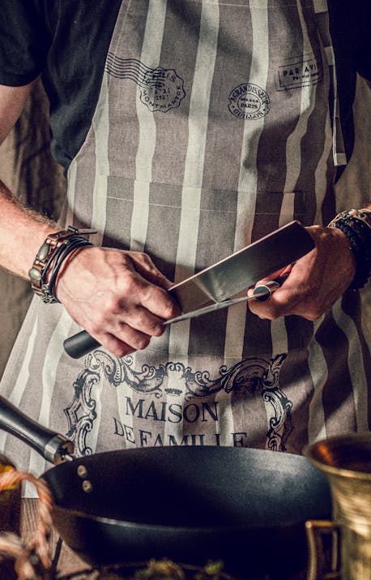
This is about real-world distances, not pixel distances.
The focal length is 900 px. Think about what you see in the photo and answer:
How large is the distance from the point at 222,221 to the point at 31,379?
43 cm

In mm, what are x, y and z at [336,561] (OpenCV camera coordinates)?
(134, 241, 807)

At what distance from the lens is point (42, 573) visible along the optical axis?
0.80m

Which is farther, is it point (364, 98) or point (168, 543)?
point (364, 98)

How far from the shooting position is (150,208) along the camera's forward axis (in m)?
1.48

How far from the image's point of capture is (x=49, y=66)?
156 cm

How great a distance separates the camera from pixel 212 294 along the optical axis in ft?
4.17

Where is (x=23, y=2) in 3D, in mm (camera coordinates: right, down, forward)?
(-277, -494, 1522)

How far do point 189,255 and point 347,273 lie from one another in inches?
10.0

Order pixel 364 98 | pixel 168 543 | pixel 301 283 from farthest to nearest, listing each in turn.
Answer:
pixel 364 98, pixel 301 283, pixel 168 543

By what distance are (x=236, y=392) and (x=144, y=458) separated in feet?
1.32

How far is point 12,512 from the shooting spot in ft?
3.39

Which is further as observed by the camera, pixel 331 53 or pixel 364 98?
pixel 364 98

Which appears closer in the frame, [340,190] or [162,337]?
[162,337]

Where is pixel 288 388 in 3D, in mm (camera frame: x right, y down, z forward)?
(168, 160, 1469)

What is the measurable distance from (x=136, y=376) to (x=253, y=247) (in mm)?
354

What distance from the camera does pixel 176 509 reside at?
1.05 metres

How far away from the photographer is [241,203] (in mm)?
1465

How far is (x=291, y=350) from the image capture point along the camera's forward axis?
148cm

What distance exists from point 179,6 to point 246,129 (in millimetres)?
244

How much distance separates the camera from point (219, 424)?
143 centimetres

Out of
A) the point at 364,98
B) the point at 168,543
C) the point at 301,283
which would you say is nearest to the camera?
the point at 168,543

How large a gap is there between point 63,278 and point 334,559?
0.68 m
